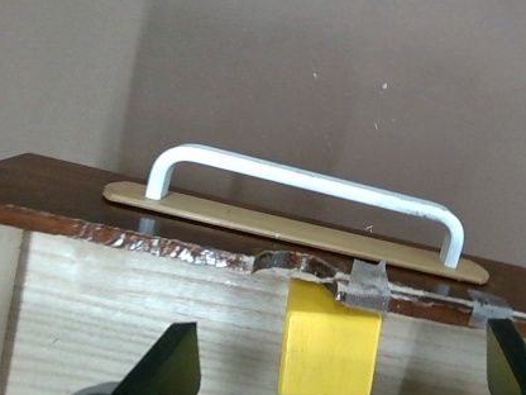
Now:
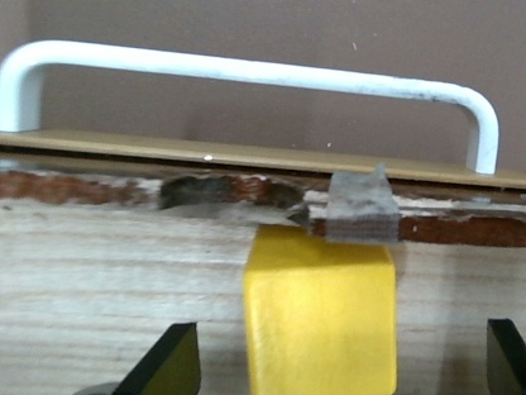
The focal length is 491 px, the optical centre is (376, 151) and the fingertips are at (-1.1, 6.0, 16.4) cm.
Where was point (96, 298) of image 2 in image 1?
[175, 301]
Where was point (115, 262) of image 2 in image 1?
[192, 279]
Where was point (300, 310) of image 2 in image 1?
[318, 339]
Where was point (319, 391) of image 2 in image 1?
[320, 390]
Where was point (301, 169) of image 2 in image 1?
[333, 251]
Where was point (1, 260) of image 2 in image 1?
[118, 266]
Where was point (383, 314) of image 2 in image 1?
[369, 350]
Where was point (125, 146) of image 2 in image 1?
[226, 220]
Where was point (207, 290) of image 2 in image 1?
[250, 307]
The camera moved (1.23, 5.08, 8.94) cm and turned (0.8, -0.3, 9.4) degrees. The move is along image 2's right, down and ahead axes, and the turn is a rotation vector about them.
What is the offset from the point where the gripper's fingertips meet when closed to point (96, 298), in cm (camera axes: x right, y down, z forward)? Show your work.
Same point in image 1: (175, 301)
Lens distortion: small
Without the rotation = (175, 301) rotated by (-0.8, 0.3, -9.4) degrees = (205, 339)
Shift in x = 205 - 96 = 109 px
Pixels from centre = 205 - 376 = -171 px
Depth = (focal length · move right - pixels from centre · move ahead) / shift = (491 · 1.23 - (-171) · 8.94) / 109 = (603.93 - (-1528.74)) / 109 = 2132.67 / 109 = 19.6 cm
Right of the camera = (x - centre x) · depth / focal length = (96 - 376) · 19.6 / 491 = -11.2 cm
Down from the camera = (y - centre y) · depth / focal length = (298 - 151) · 19.6 / 491 = 5.9 cm
Offset = (right, down, depth) - fingertips = (-11.2, 5.9, 19.6) - (-1.1, 6.0, 16.4) = (-10.1, -0.1, 3.2) cm
If I closed now, would that point be between the fingertips? no
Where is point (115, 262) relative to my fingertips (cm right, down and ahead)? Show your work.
Same point in image 1: (192, 279)
Lens distortion: small
Without the rotation = (192, 279) rotated by (-0.8, 0.3, -9.4) degrees = (218, 314)
Shift in x = 218 - 115 = 103 px
Pixels from centre = 218 - 376 = -158 px
Depth = (focal length · move right - pixels from centre · move ahead) / shift = (491 · 1.23 - (-158) · 8.94) / 103 = (603.93 - (-1412.52)) / 103 = 2016.45 / 103 = 19.6 cm
Right of the camera ≈ -10.6 cm
Down from the camera ≈ 4.5 cm
Offset = (right, down, depth) - fingertips = (-10.6, 4.5, 19.6) - (-1.1, 6.0, 16.4) = (-9.5, -1.5, 3.2) cm
If I closed now, would that point be between the fingertips? no
